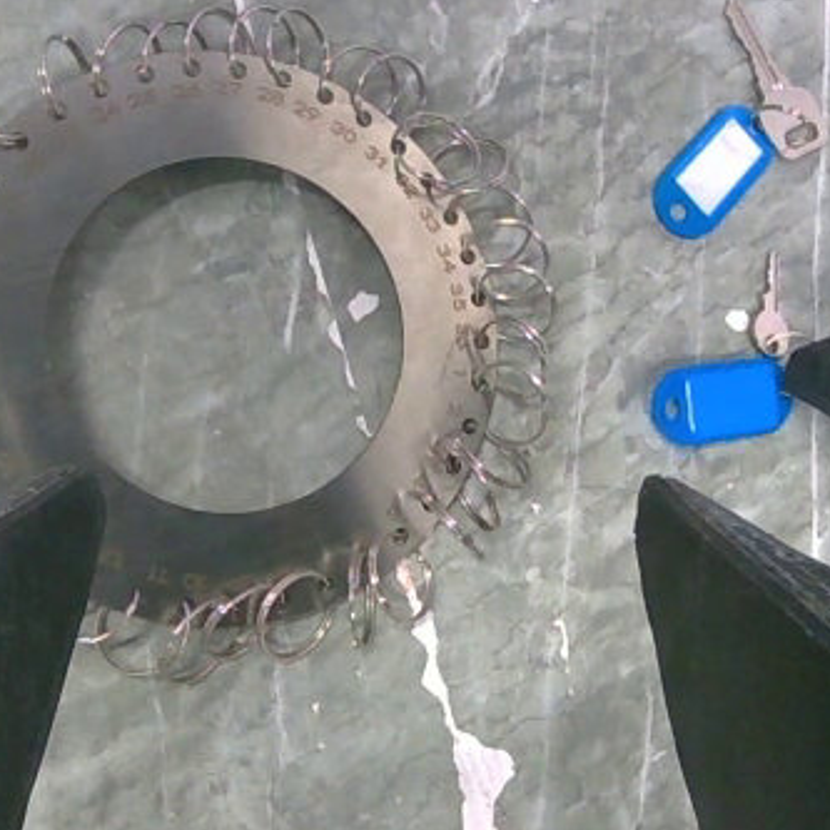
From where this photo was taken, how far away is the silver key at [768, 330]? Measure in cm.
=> roughly 28.7 centimeters
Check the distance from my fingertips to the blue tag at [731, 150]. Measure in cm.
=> roughly 18.9 centimeters
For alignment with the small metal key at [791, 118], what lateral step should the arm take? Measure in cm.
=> 11.4 centimeters to the right
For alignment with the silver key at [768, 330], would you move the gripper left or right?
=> right
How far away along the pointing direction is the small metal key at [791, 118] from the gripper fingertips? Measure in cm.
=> roughly 16.9 centimeters
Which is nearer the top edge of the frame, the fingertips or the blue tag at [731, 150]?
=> the blue tag at [731, 150]
